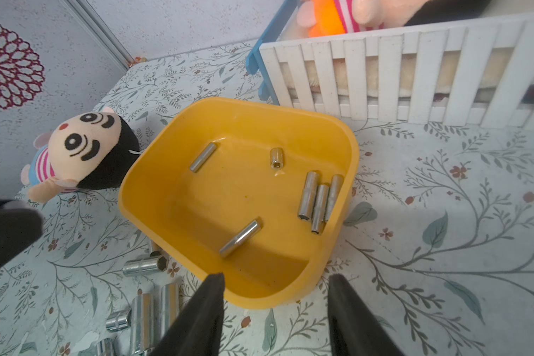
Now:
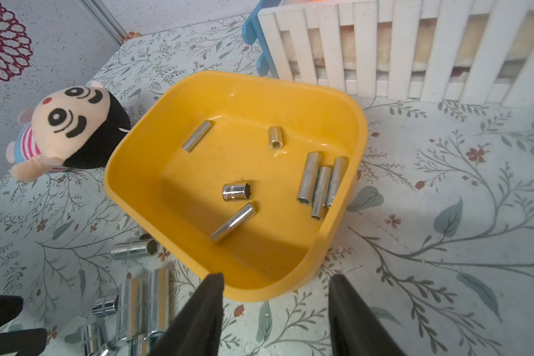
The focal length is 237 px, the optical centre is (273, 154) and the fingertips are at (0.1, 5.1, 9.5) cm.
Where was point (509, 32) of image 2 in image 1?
[478, 65]
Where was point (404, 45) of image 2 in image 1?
[390, 75]
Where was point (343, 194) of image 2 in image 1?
[339, 210]
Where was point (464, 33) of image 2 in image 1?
[441, 66]
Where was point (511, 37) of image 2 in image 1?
[481, 70]
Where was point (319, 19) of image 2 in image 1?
[314, 53]
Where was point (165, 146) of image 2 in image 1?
[173, 167]
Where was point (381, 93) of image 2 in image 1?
[372, 116]
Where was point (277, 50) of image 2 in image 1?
[277, 78]
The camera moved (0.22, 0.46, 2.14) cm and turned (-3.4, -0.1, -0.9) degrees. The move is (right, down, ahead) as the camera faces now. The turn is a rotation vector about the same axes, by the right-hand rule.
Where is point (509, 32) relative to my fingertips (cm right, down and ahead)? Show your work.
In image 1: (478, 65)
Lens distortion: small
With the camera's turn undone = (478, 65) rotated by (3.4, 0.1, 0.9) degrees = (485, 52)
Disparity in x = 485 - 509 = -24 px
Pixels from centre = 485 - 273 = 212 px
Depth = (focal length * move right - pixels from centre * move ahead) / disparity = (237 * 0.22 - 212 * 2.14) / (-24) = (52.14 - 453.68) / (-24) = -401.54 / (-24) = 16.7 cm
Right of the camera ≈ 16.7 cm
Down from the camera ≈ -8.1 cm
From the fingertips = (right, down, depth) - fingertips = (16.7, -8.1, 16.7) - (0.1, 5.1, 9.5) = (16.6, -13.2, 7.2) cm
Would the fingertips close on that exact spot? no
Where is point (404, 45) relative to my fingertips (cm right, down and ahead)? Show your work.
In image 1: (390, 75)
Lens distortion: small, but non-square pixels can throw off triangulation
Depth by eye ≈ 20.6 cm
Right of the camera ≈ 11.4 cm
Down from the camera ≈ -8.8 cm
From the fingertips = (right, down, depth) - fingertips = (11.4, -8.8, 20.6) - (0.1, 5.1, 9.5) = (11.3, -13.9, 11.1) cm
Would the fingertips close on that exact spot? no
